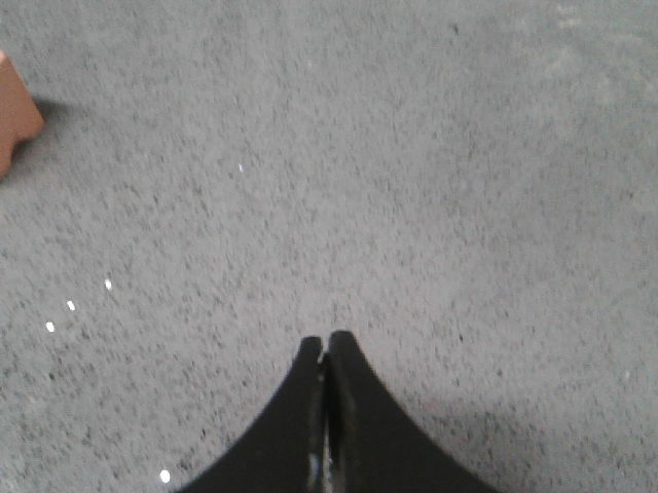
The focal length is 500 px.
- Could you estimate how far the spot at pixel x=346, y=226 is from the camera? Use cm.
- 32.2cm.
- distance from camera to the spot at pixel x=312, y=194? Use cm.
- 33.3cm.
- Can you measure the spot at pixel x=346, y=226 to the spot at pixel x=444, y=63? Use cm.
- 18.4cm.
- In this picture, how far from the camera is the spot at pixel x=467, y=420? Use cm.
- 26.5cm.
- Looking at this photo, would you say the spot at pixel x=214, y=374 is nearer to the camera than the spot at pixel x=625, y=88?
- Yes.
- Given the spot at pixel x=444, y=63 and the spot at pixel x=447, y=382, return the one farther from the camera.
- The spot at pixel x=444, y=63.
